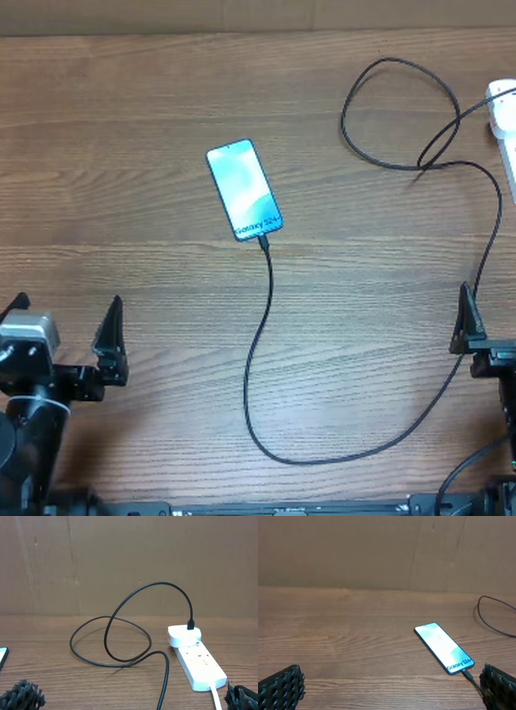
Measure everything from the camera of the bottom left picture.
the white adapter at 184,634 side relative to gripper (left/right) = right
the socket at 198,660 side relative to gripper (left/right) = right
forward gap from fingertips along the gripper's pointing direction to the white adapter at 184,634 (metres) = 0.296
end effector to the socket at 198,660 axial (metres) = 0.244
